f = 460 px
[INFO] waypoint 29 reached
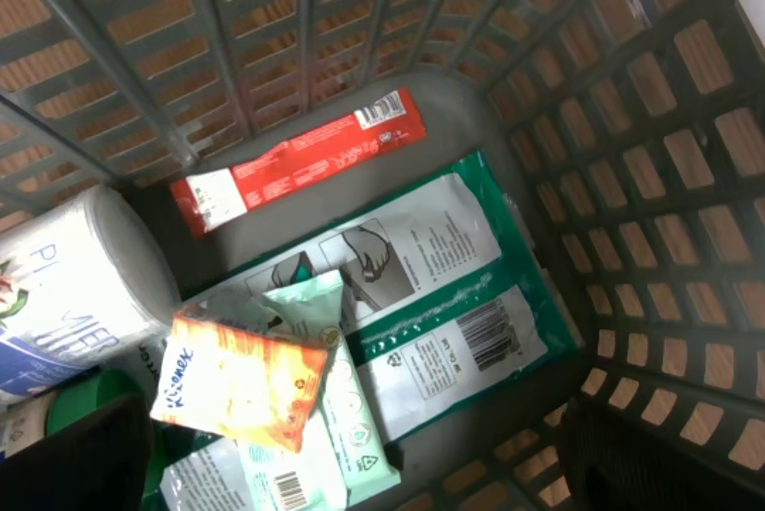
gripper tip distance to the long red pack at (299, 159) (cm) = 20.4
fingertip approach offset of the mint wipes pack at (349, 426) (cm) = 11.5
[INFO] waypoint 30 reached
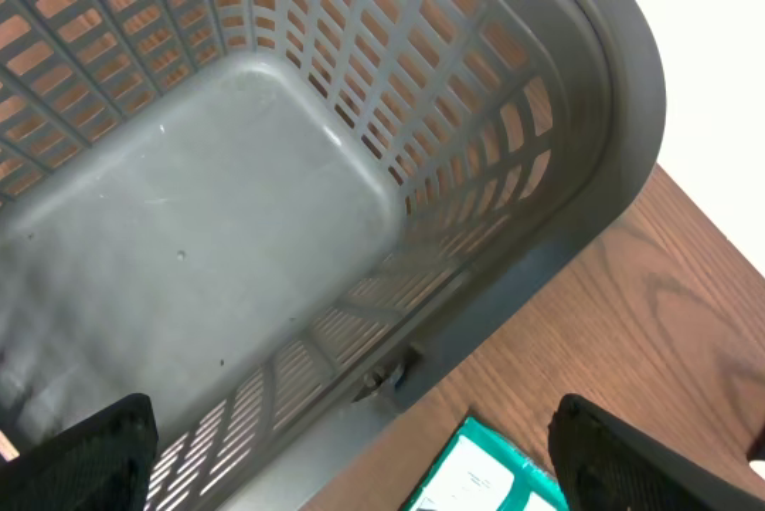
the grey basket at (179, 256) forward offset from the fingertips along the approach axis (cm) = 28.9
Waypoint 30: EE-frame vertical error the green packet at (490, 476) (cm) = down by 28.4
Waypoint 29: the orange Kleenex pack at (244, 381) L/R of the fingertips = left
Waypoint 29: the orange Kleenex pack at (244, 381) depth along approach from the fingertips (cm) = 9.5
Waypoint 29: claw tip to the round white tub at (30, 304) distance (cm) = 16.3
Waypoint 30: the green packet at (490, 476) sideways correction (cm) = right by 12.5
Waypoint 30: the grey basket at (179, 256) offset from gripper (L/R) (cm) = left by 15.1
